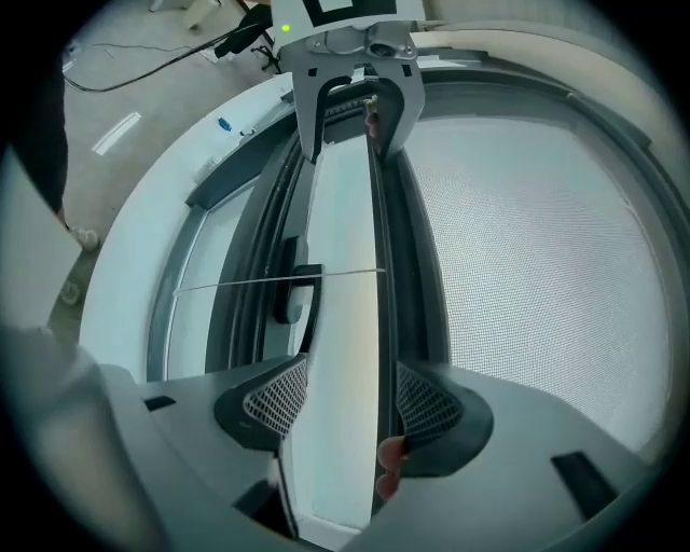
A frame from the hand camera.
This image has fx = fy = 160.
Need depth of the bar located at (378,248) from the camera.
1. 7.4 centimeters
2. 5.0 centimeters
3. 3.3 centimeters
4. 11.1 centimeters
4. 11.1 centimeters
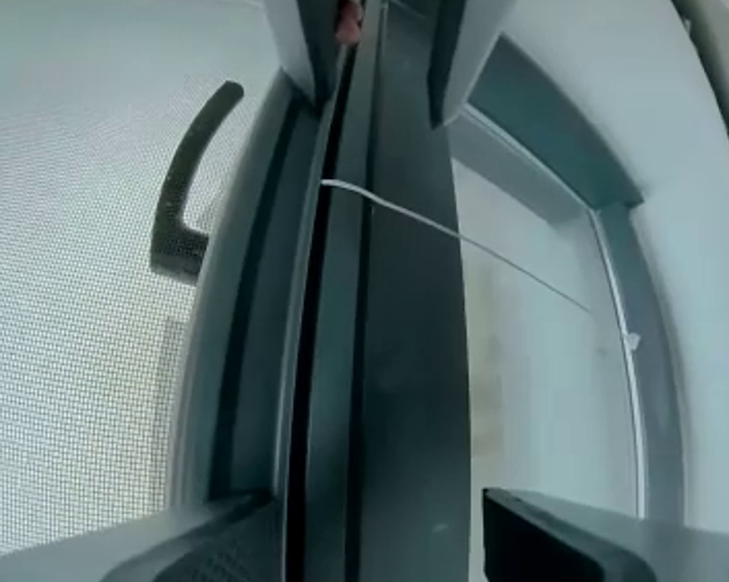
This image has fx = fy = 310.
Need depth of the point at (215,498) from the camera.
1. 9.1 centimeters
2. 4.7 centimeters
1. 9.1 centimeters
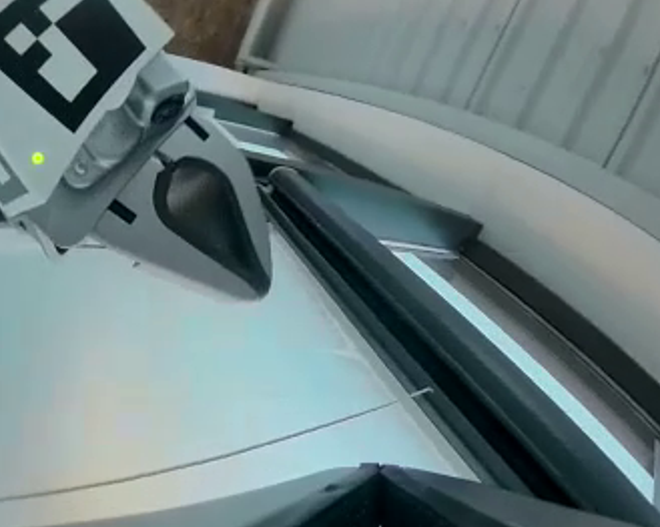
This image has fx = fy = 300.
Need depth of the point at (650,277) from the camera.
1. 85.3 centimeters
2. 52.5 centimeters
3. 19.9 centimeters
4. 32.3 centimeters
2. 52.5 centimeters
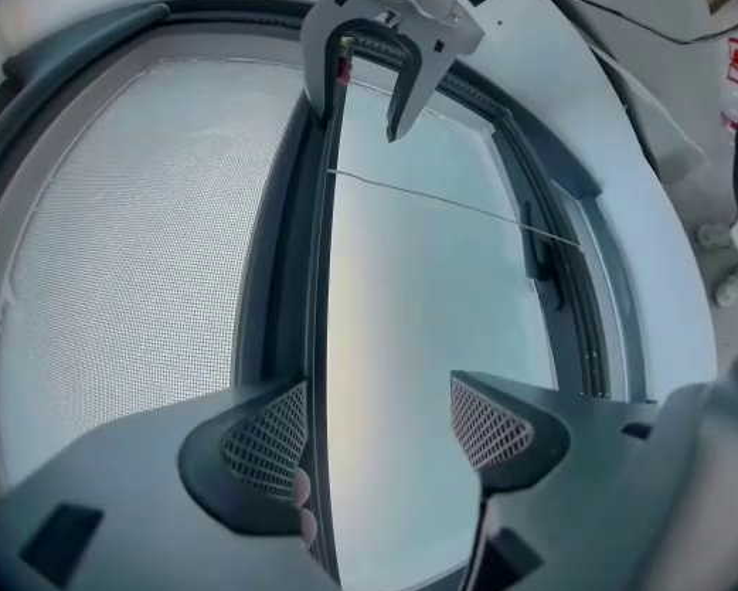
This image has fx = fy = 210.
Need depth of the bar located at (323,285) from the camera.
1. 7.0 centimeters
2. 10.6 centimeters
2. 10.6 centimeters
